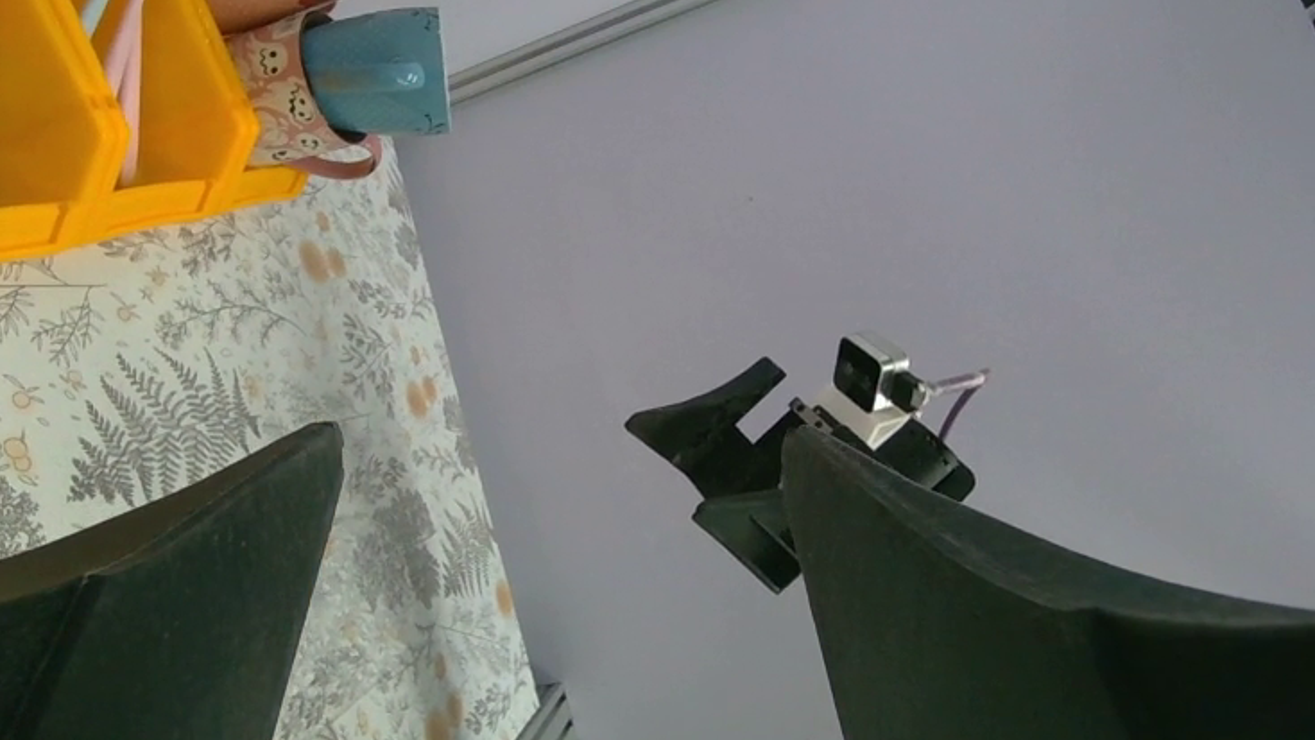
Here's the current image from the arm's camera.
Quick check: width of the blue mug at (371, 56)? 0.083 metres
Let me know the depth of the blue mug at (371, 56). 0.477 metres, roughly.
